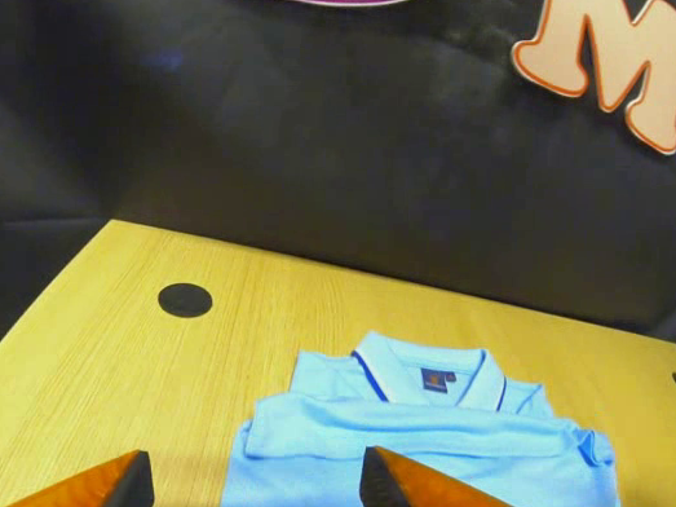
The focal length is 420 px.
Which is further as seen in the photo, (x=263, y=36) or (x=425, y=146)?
(x=425, y=146)

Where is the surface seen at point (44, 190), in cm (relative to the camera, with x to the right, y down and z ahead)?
(-32.6, -9.1, 37.9)

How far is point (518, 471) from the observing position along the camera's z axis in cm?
27.7

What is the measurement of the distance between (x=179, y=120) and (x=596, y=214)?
525mm

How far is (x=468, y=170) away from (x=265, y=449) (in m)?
0.376

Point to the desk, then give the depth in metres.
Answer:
(57, 386), 0.226 metres

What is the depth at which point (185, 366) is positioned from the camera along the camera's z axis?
0.941 ft

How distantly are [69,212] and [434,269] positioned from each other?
0.446 m

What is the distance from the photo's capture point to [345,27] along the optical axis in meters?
0.352

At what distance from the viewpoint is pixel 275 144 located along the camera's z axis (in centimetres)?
41.3

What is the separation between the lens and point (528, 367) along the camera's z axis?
1.382 feet

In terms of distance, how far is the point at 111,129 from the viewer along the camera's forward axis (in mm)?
377

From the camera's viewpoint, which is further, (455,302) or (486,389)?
(455,302)

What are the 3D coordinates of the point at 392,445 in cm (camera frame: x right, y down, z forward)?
(4.6, 16.0, 27.8)

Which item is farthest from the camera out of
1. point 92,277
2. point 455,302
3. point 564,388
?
point 455,302

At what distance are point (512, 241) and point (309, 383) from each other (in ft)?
1.082

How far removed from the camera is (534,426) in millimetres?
326

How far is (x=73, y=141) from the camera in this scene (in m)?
0.369
